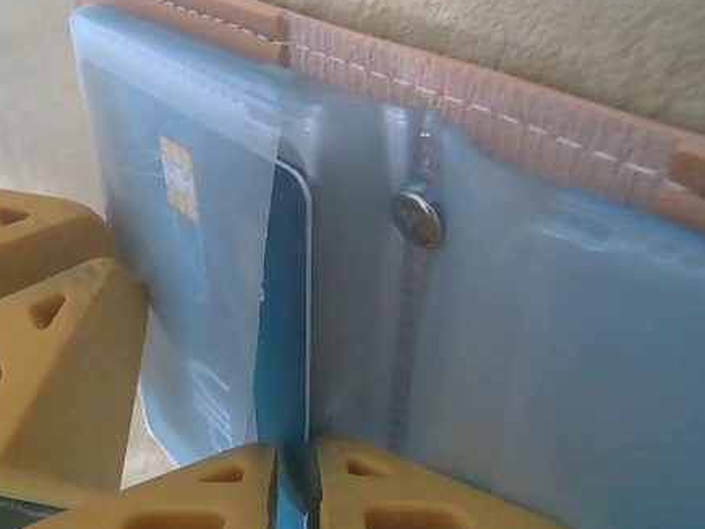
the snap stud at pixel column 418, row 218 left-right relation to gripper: right
